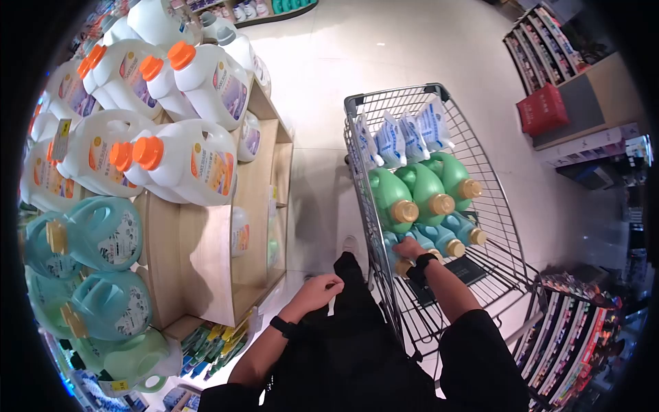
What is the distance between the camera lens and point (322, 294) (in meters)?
0.42

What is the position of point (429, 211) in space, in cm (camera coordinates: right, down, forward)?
(26.9, -0.8, 59.8)

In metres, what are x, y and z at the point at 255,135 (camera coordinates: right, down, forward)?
(-0.350, -0.326, 0.782)

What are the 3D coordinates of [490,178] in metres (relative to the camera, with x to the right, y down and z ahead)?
(0.482, -0.113, 0.543)

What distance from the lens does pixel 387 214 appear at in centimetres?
58.6

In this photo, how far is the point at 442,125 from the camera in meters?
0.59

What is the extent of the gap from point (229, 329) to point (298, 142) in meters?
1.15

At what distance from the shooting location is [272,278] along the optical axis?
1024 mm

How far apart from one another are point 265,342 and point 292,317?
78 mm

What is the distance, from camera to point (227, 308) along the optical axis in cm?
51.3

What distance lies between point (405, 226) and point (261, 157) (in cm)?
68.5

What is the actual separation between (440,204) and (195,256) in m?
0.73

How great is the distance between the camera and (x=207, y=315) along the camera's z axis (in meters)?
0.52

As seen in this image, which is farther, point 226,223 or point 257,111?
point 257,111

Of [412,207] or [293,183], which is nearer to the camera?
[412,207]

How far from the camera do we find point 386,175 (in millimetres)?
599

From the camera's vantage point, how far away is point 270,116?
2.711 ft

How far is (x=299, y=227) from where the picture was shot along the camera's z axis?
1339 millimetres

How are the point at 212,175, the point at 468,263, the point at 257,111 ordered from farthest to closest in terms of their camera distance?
the point at 257,111 → the point at 468,263 → the point at 212,175

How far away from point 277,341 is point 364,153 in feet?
1.90

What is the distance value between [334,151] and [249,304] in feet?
3.36

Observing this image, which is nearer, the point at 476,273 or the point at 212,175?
the point at 212,175

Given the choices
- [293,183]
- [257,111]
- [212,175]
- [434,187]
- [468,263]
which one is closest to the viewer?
[212,175]
